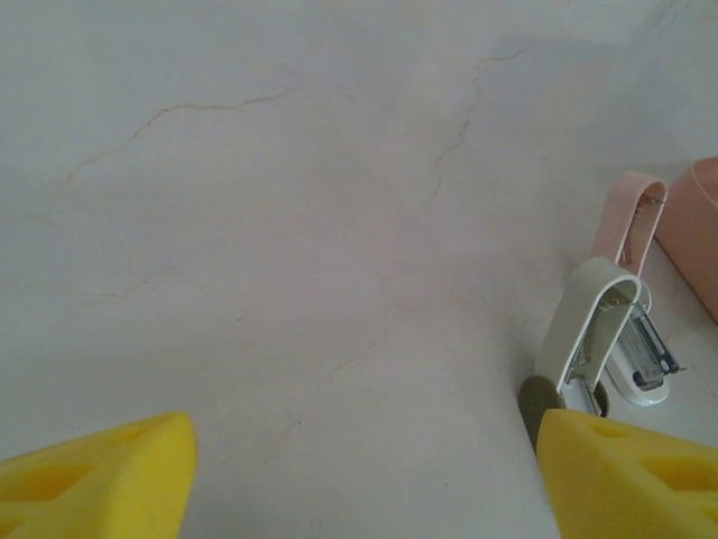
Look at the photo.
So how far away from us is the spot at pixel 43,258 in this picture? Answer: about 0.179m
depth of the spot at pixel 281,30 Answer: about 0.298m
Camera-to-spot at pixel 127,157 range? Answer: about 0.215m
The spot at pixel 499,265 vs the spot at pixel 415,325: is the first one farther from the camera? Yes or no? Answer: yes
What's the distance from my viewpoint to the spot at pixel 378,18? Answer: about 0.338m
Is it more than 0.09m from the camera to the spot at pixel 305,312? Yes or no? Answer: yes
